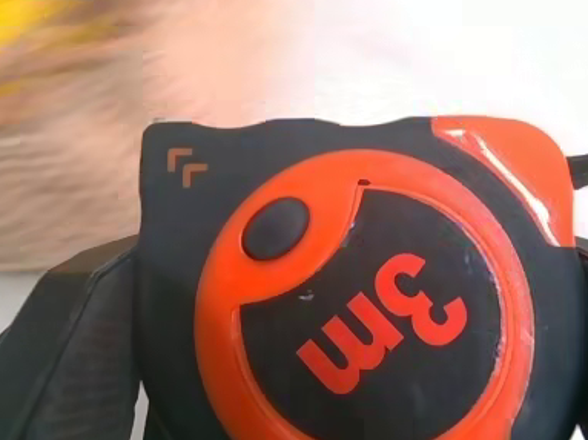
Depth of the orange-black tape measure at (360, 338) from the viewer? 2.9in
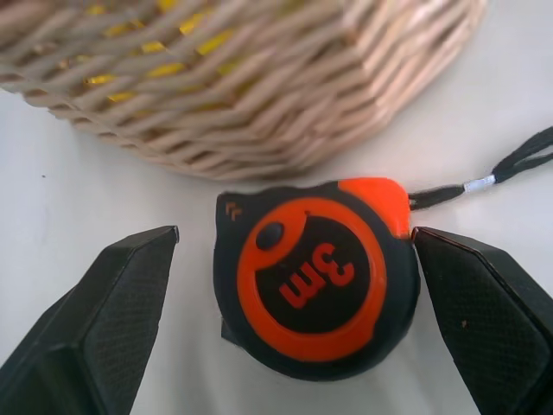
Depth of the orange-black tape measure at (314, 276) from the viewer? 3.6in
